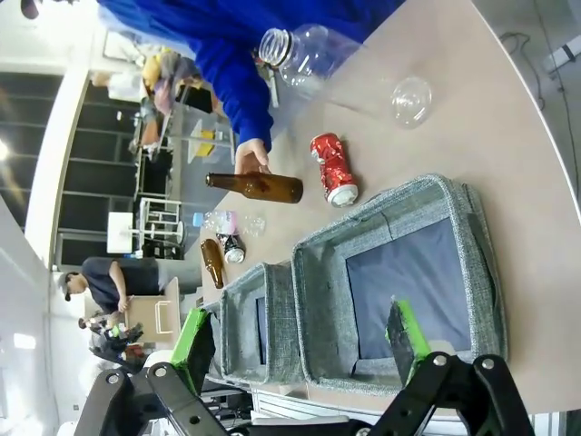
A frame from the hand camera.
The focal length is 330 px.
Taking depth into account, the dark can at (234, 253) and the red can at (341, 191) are 49 cm apart.
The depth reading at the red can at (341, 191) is 49 cm.
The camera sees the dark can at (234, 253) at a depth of 90 cm.
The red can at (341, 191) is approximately 5 cm in width.
